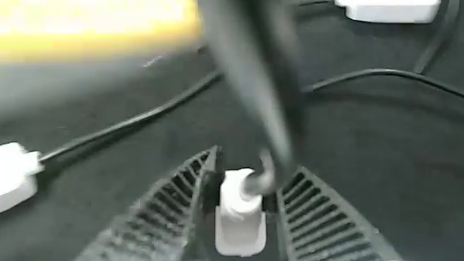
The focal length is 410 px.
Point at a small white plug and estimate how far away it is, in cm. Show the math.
Pixel: (241, 217)
Edges: (215, 212), (265, 212)
Apparent span = 265 − 215 = 50 px
Real span ≈ 1.5 cm
Distance = focal length × real span / apparent span = 410 × 1.5 / 50 = 12.3 cm
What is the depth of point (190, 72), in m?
0.239
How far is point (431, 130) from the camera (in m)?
0.209
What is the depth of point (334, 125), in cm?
21.5
